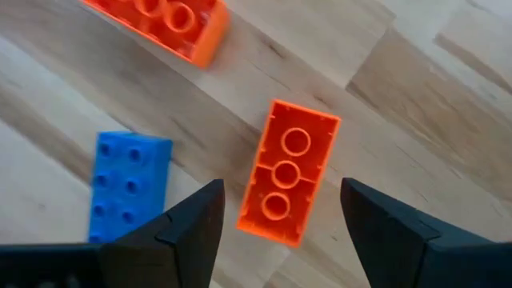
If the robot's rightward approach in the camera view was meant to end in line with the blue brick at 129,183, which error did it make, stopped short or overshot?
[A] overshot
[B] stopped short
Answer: A
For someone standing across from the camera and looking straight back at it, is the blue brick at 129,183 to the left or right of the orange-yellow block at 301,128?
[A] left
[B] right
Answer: B
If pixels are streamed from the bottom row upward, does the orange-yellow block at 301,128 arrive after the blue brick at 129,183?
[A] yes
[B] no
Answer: A
